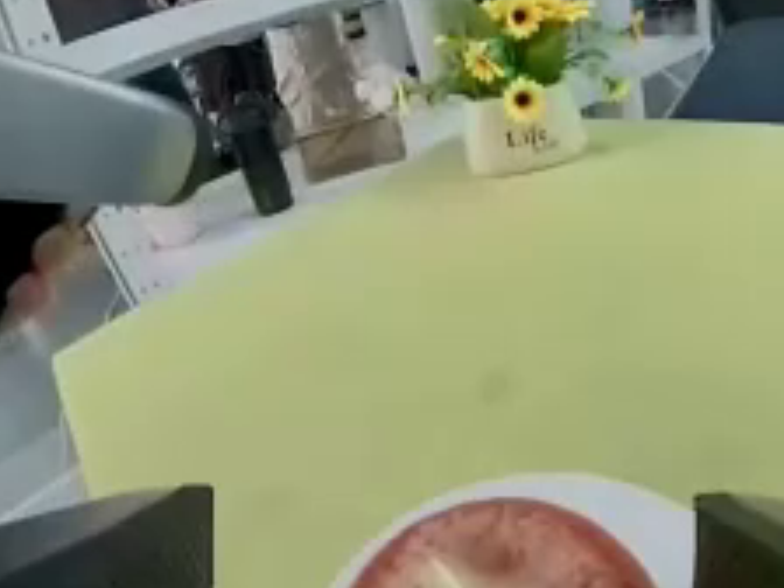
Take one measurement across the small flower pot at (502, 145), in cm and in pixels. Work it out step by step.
Actual span ≈ 11.5 cm
Edges: (467, 141), (584, 119)
Span in the image = √((584 − 467)² + (141 − 119)²) = 119 px
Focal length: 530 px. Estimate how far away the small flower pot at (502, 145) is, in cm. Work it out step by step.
Distance from the camera = focal length × actual span / span in the image = 530 × 11.5 / 119 = 51.2 cm
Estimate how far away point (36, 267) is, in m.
0.121
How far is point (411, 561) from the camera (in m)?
0.106
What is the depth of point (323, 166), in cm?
103.2
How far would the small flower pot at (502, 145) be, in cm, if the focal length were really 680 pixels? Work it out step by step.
Distance from the camera = focal length × actual span / span in the image = 680 × 11.5 / 119 = 65.7 cm
